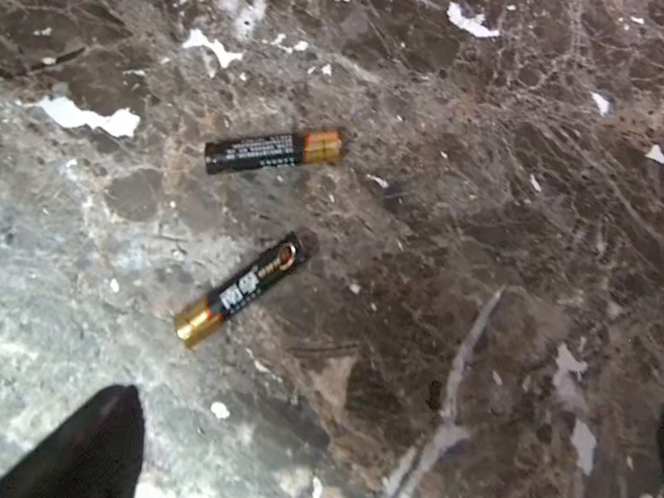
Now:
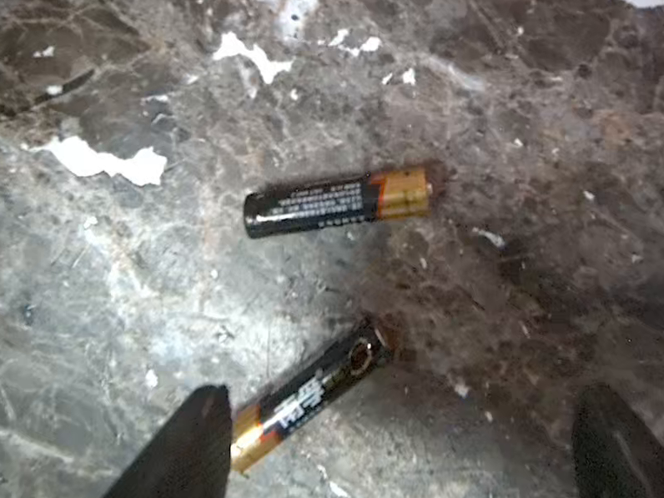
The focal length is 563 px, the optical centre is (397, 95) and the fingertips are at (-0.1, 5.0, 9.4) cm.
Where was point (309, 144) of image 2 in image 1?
[252, 112]
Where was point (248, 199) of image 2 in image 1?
[207, 146]
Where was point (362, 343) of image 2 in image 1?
[288, 247]
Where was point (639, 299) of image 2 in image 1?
[474, 224]
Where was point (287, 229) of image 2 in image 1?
[237, 166]
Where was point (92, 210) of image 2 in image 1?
[73, 154]
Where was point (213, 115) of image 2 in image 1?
[179, 87]
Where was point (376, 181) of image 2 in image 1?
[303, 135]
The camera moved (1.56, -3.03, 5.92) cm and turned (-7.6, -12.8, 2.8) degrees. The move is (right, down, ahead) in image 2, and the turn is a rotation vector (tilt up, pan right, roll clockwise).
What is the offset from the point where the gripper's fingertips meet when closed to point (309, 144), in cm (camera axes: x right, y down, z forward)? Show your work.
Match in image 1: (252, 112)
Lens distortion: small
Corrected for the turn = (252, 112) rotated by (7.6, 12.8, -2.8) degrees = (380, 41)
Shift in y = 41 - 144 = -103 px
Pixels from centre = 41 - 95 = -54 px
Depth = (focal length * move down - pixels from centre * move ahead) / shift = (563 * (-3.03) - (-54) * 5.92) / (-103) = (-1705.89 - (-319.68)) / (-103) = -1386.21 / (-103) = 13.5 cm
Right of the camera = (x - centre x) * depth / focal length = (309 - 397) * 13.5 / 563 = -2.1 cm
Down from the camera = (y - centre y) * depth / focal length = (144 - 95) * 13.5 / 563 = 1.2 cm
From the fingertips = (right, down, depth) - fingertips = (-2.1, 1.2, 13.5) - (-0.1, 5.0, 9.4) = (-2.0, -3.8, 4.1) cm
If I closed now, would that point be between the fingertips? no
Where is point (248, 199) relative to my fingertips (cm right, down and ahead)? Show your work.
Match in image 1: (207, 146)
Lens distortion: small
Corrected for the turn = (207, 146) rotated by (7.6, 12.8, -2.8) degrees = (341, 76)
Shift in y = 76 - 199 = -123 px
Pixels from centre = 76 - 95 = -19 px
Depth = (focal length * move down - pixels from centre * move ahead) / shift = (563 * (-3.03) - (-19) * 5.92) / (-123) = (-1705.89 - (-112.48)) / (-123) = -1593.41 / (-123) = 13.0 cm
Right of the camera = (x - centre x) * depth / focal length = (248 - 397) * 13.0 / 563 = -3.4 cm
Down from the camera = (y - centre y) * depth / focal length = (199 - 95) * 13.0 / 563 = 2.4 cm
From the fingertips = (right, down, depth) - fingertips = (-3.4, 2.4, 13.0) - (-0.1, 5.0, 9.4) = (-3.3, -2.6, 3.6) cm
If I closed now, would that point be between the fingertips? no
